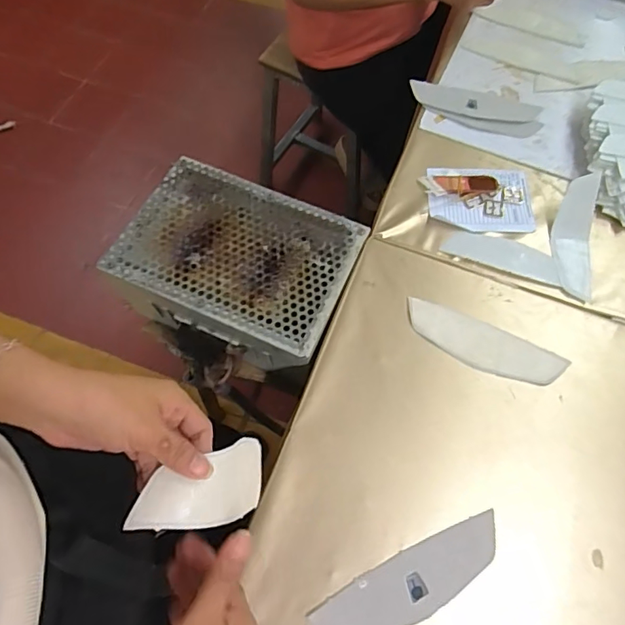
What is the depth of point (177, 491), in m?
0.362
